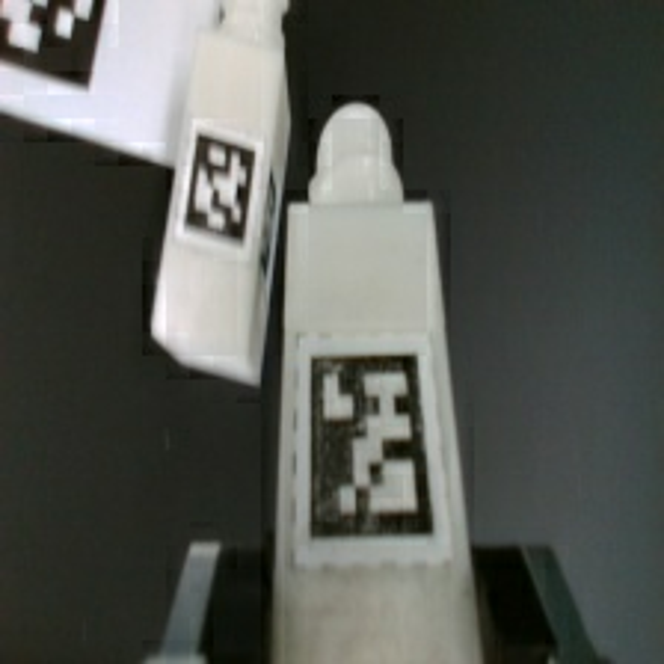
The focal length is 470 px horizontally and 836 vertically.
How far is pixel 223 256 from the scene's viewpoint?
148 millimetres

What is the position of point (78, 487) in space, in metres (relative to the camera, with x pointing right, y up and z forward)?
(-0.093, -0.032, 0.169)

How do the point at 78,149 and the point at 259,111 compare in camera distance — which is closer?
the point at 259,111

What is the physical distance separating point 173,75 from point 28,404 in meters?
0.088

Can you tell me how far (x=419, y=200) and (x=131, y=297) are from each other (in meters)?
0.113

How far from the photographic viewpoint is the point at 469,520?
0.169 m

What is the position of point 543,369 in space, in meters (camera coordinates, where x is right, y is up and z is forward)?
(0.078, -0.009, 0.177)

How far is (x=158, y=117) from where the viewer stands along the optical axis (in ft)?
0.610

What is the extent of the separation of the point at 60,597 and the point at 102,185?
86 mm

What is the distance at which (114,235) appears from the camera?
180 mm

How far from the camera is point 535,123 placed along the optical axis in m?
0.190

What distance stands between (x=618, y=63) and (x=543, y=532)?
11.4 cm

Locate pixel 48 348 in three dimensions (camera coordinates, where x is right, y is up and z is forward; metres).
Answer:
(-0.107, -0.004, 0.175)

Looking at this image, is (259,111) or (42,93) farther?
(42,93)

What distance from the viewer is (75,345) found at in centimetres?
17.5

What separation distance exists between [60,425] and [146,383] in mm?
31

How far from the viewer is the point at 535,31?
0.643 feet

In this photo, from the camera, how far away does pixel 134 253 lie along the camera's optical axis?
18.0cm

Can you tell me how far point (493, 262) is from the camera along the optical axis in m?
0.182
